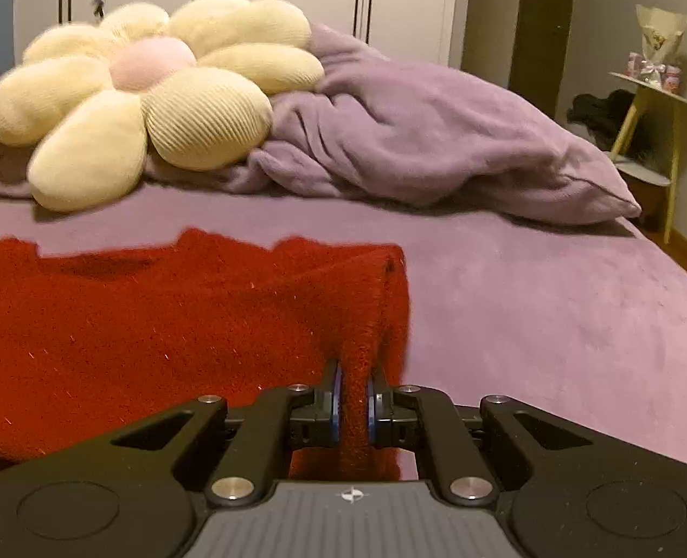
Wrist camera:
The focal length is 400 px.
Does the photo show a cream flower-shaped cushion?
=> Yep.
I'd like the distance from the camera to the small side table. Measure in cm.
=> 142.0 cm.
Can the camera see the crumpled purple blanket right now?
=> Yep.
